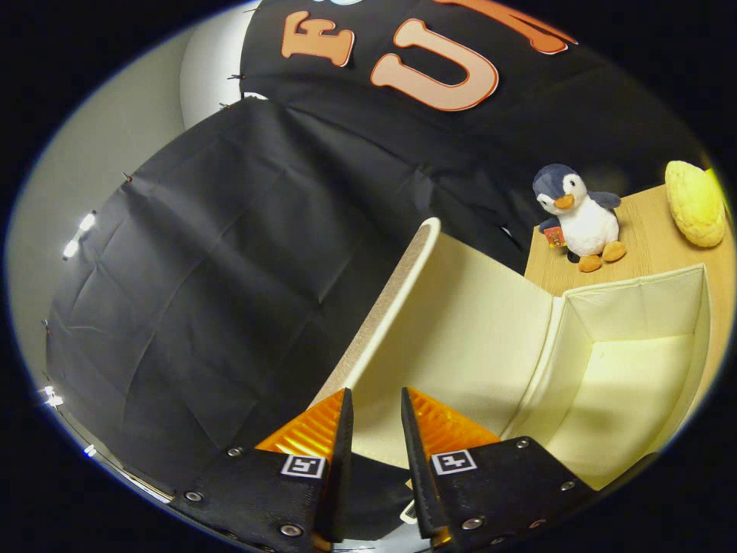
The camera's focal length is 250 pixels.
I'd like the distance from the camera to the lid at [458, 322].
approx. 0.189 meters
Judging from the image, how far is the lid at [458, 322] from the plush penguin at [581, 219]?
approx. 0.377 meters
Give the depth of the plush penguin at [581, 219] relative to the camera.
approx. 0.324 meters
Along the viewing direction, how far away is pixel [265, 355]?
approx. 0.687 meters
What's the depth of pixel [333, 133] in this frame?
approx. 0.790 meters
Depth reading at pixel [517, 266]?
approx. 0.840 meters
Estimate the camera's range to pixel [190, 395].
approx. 0.596 meters
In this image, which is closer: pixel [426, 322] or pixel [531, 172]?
pixel [426, 322]
